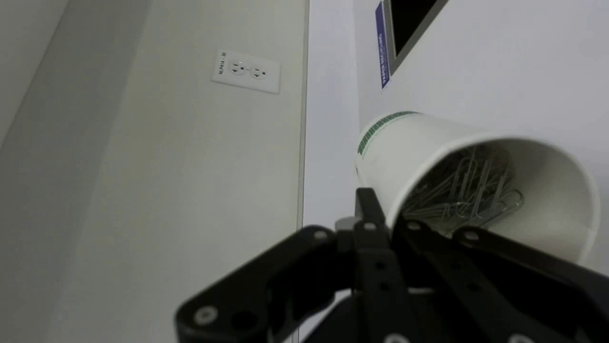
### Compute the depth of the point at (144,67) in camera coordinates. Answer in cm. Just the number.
58.5

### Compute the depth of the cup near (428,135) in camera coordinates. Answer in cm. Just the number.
15.7

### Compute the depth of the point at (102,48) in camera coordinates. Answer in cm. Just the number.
57.2

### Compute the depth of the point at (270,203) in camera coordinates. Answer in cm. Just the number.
57.0

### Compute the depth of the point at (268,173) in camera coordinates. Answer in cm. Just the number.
58.7

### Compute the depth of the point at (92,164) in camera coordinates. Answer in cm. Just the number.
50.6

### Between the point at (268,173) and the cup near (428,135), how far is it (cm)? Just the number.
44.7

